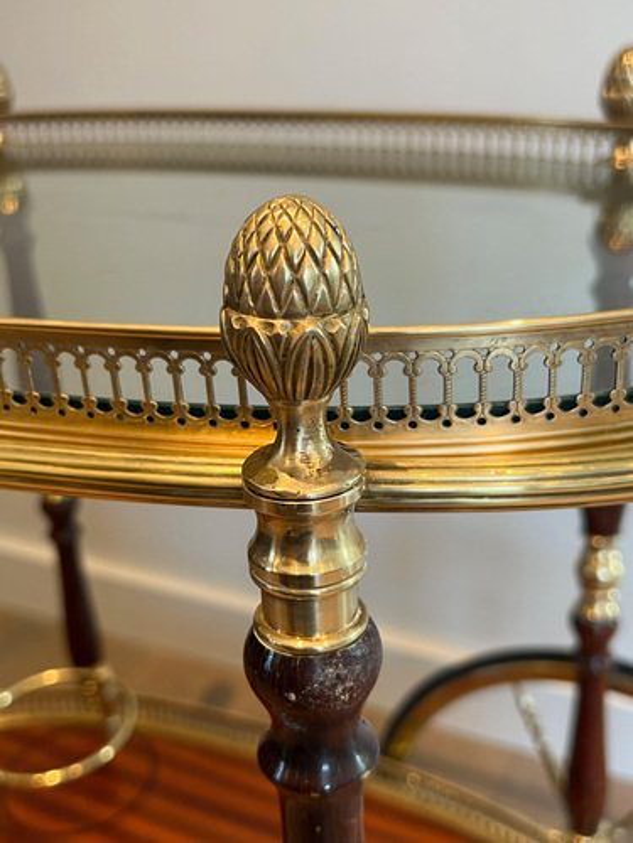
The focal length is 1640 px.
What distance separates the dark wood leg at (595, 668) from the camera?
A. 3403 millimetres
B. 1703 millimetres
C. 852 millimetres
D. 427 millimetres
C. 852 millimetres
